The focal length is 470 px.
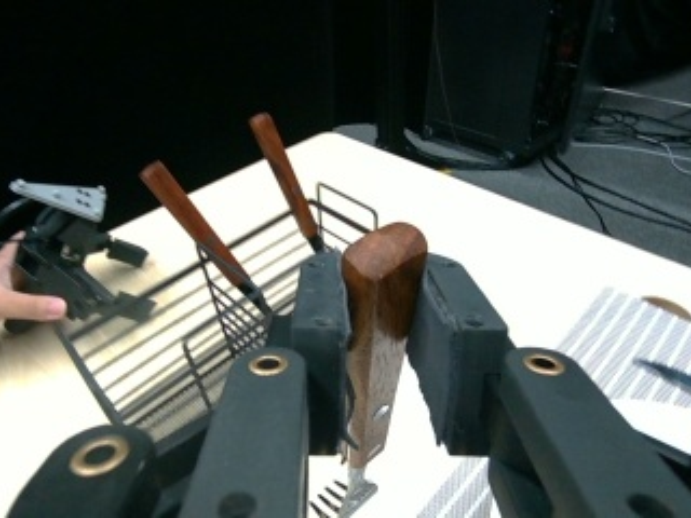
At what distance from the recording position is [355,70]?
1.759m

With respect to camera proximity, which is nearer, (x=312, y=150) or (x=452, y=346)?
(x=452, y=346)

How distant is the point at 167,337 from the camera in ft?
1.491

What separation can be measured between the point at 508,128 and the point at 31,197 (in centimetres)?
170.1

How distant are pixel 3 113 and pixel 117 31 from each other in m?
0.324

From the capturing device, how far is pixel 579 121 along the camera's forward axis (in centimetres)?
187.1

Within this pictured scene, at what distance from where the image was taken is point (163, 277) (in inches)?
20.80

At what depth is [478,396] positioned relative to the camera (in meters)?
0.079

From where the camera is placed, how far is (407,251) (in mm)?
94

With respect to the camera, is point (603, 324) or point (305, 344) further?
point (603, 324)

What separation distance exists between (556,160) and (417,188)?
1483mm

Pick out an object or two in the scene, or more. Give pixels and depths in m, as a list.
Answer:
- fork [376, 324]: 0.096 m

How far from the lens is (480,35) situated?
5.384 feet

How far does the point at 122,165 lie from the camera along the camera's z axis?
125.3 cm

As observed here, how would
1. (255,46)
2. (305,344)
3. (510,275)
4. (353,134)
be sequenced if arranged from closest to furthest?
1. (305,344)
2. (510,275)
3. (255,46)
4. (353,134)

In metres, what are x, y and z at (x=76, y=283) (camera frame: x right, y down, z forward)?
(-0.244, 0.023, 0.419)

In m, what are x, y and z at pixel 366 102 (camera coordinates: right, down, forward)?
(0.080, -0.612, 1.835)

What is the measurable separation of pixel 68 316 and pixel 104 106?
2.965 ft
